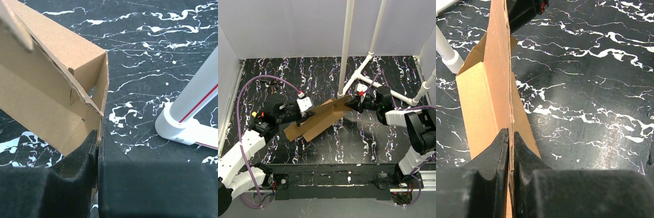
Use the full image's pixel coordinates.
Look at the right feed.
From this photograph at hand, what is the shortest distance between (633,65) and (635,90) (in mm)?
52

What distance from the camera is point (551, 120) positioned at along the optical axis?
35.3 centimetres

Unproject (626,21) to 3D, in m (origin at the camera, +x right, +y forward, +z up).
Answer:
(0.162, 0.424, 0.175)

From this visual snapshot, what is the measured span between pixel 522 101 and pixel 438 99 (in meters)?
0.175

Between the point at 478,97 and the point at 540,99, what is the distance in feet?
0.457

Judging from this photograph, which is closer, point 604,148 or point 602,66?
point 604,148

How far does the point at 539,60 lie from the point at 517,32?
8.9 centimetres

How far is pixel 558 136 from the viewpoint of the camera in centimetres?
34.3

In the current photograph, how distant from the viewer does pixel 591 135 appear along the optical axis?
0.343 metres

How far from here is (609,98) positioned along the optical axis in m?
0.366

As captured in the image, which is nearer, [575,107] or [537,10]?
[537,10]

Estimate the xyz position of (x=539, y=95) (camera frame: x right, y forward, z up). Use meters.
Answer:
(-0.011, 0.370, 0.025)

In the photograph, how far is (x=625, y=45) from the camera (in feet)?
1.325

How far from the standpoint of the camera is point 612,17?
430mm

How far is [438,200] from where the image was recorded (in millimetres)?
28

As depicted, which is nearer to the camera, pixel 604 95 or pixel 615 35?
pixel 604 95

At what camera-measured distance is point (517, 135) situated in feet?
0.419
